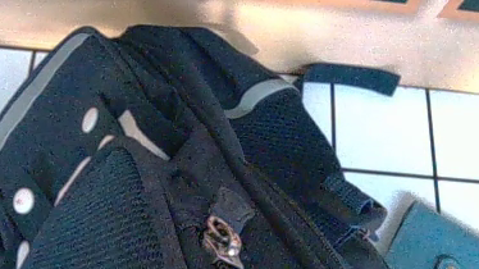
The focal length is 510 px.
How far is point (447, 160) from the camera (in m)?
0.494
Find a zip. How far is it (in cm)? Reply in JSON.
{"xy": [220, 240], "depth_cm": 12.8}
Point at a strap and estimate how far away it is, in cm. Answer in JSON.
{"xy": [378, 80], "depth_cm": 50.0}
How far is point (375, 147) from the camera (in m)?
0.493
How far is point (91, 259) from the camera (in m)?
0.156
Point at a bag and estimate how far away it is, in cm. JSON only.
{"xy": [181, 238], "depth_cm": 12.7}
